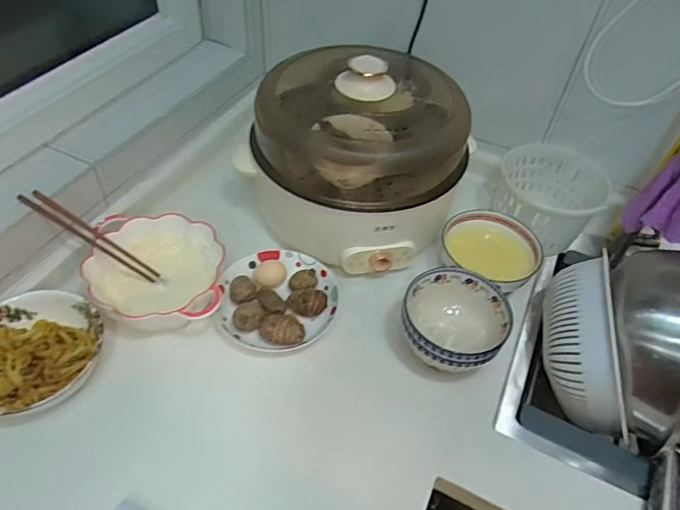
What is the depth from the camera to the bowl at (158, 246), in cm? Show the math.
Opposite edges: (79, 271), (221, 271)
True size across the line of sight ≈ 20.5 cm
Size in pixels = 221 − 79 = 142 px
Focal length ≈ 500 px
Depth = focal length × true size / size in pixels = 500 × 20.5 / 142 = 72.2 cm
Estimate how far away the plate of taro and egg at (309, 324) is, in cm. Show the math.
Opposite edges: (215, 313), (337, 313)
True size across the line of sight ≈ 18.4 cm
Size in pixels = 337 − 215 = 122 px
Depth = focal length × true size / size in pixels = 500 × 18.4 / 122 = 75.4 cm
